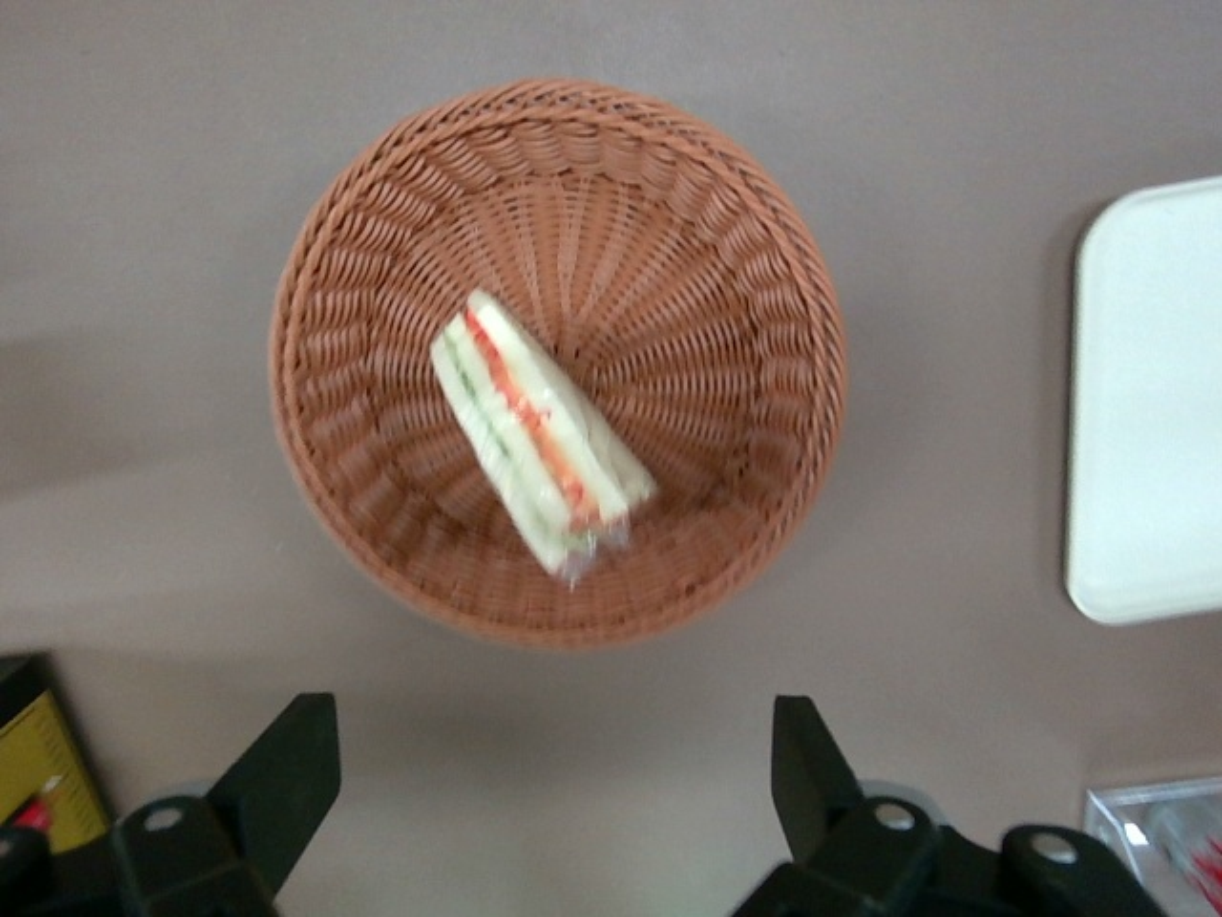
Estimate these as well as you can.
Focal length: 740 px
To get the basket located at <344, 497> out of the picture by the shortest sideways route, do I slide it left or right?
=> left
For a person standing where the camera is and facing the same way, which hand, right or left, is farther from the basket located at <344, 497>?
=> right
